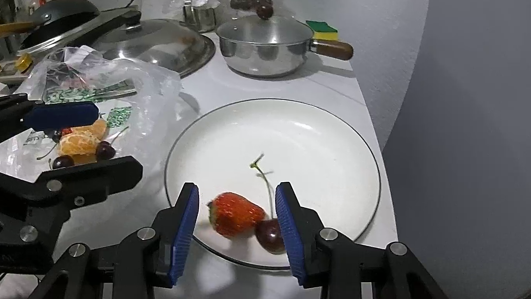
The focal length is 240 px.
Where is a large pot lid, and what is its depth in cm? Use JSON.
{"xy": [247, 29], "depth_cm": 40.1}
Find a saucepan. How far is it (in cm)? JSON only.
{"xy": [258, 47], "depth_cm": 33.4}
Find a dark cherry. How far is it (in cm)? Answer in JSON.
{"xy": [269, 237], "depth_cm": 14.9}
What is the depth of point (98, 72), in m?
0.322
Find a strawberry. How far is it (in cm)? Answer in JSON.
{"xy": [234, 214], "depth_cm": 15.5}
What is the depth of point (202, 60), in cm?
44.2
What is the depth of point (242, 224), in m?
0.155
